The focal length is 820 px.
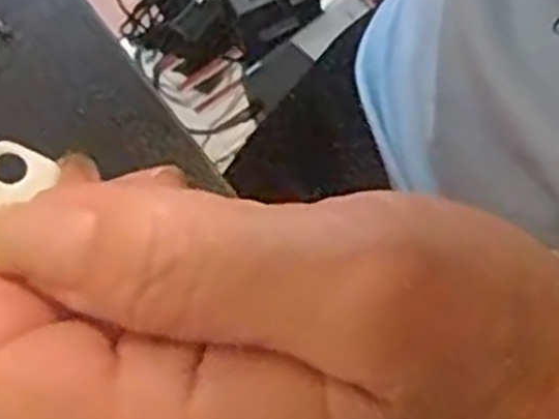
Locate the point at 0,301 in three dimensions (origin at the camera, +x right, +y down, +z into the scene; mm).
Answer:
(-42, 14, 131)

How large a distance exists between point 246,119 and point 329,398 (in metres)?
0.622

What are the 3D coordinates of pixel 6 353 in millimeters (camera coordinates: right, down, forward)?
(-40, 21, 125)

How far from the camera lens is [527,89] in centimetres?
26.6

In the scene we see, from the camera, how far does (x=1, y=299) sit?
0.131 meters

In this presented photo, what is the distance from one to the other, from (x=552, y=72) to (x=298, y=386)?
0.597 ft

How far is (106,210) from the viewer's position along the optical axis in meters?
0.129

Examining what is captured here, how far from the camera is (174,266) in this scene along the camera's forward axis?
0.388 feet

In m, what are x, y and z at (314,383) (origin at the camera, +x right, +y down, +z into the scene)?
(0.005, 0.025, 0.117)

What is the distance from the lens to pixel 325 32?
0.722m

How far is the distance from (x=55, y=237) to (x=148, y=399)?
2.9cm

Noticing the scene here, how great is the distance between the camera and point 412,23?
1.166 ft

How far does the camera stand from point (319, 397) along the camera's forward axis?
0.116 m

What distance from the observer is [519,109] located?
26.7 cm

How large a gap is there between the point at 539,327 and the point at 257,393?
5.6 cm

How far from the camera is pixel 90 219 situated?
5.07 inches
